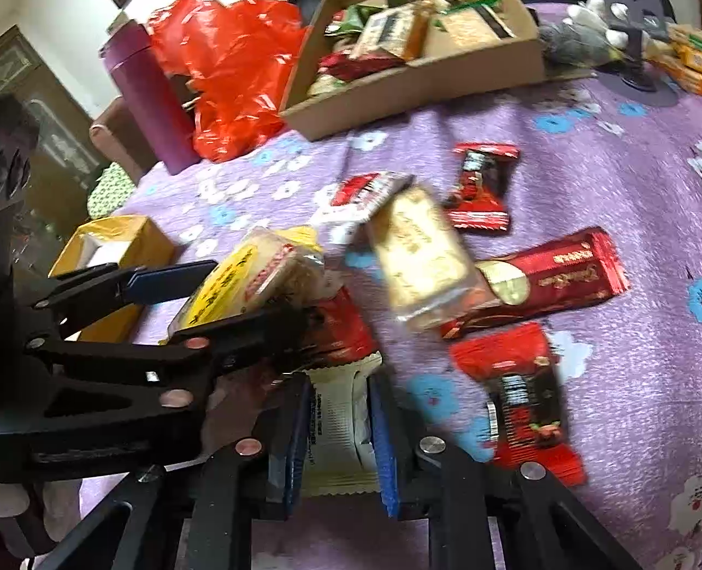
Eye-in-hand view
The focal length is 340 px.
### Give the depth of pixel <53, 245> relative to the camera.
The distance from the camera to pixel <53, 245> is 2113 millimeters.

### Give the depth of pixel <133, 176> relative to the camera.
The distance from the camera to pixel <133, 176> is 1181 millimeters.

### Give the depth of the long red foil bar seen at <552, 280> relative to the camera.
The distance from the camera to the long red foil bar seen at <552, 280> is 116 millimeters.

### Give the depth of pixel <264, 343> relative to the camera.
The distance from the camera to pixel <264, 343> is 118 millimeters.

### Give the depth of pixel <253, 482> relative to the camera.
The distance from the camera to pixel <253, 482> is 68 millimeters.

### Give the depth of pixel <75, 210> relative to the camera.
The distance from the camera to pixel <75, 210> is 2286 millimeters.

